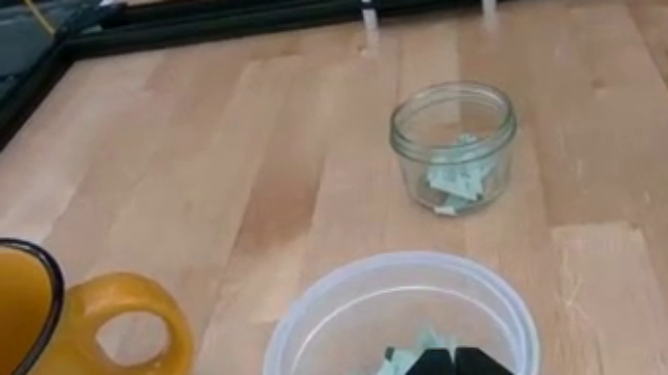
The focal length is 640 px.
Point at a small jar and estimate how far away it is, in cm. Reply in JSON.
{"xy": [452, 124], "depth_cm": 38.7}
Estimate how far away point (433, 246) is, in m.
0.36
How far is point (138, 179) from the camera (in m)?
0.46
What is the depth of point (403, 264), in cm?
28.1
